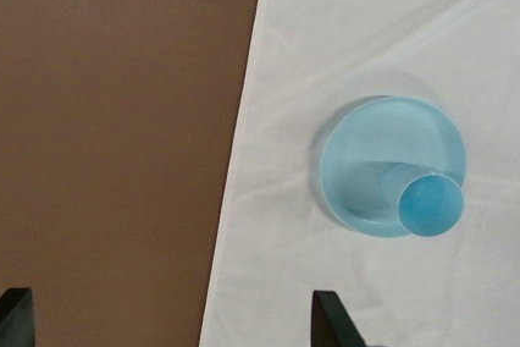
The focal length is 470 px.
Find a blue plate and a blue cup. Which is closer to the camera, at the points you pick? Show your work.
Blue plate: pixel (369, 157), depth ≈ 60.8 cm
Blue cup: pixel (431, 203), depth ≈ 55.2 cm
Depths: 55.2 < 60.8
Answer: blue cup
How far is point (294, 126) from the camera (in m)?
0.607
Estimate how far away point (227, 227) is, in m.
0.636
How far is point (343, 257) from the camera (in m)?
0.638
